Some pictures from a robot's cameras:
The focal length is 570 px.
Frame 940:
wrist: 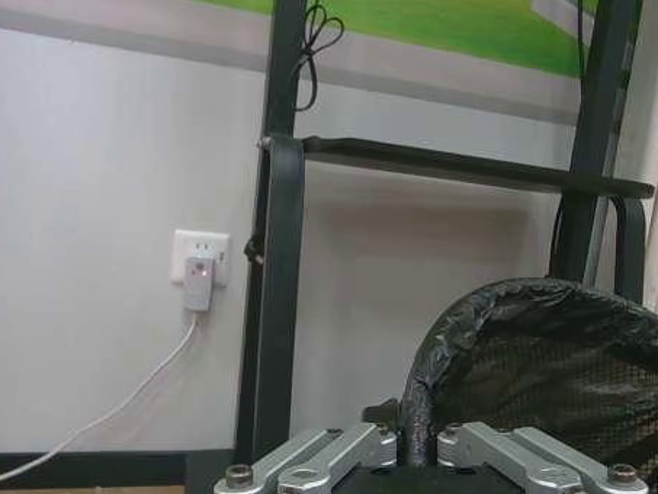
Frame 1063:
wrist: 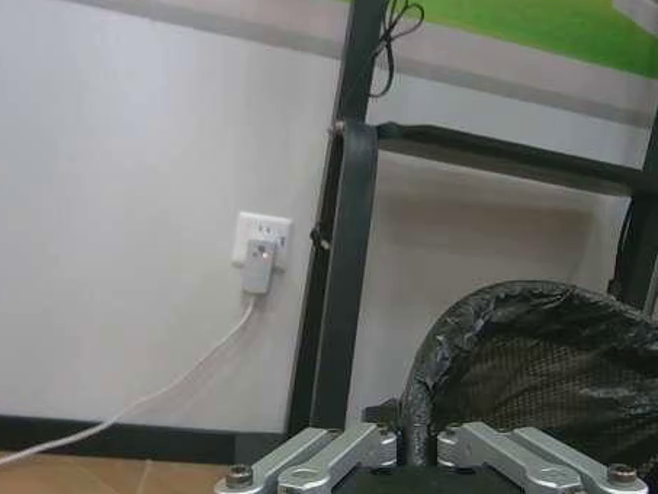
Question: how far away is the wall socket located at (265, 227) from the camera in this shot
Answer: Roughly 91.7 cm.

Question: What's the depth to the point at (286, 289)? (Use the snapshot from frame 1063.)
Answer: Roughly 94.3 cm.

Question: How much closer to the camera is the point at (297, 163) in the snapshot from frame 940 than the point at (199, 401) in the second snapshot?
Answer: 26.7 cm.

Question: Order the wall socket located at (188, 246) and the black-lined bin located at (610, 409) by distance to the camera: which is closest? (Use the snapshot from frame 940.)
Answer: The black-lined bin.

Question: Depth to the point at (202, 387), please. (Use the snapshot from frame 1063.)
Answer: Roughly 95.1 cm.

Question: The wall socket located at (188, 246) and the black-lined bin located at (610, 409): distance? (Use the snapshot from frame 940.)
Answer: Roughly 74.4 cm.

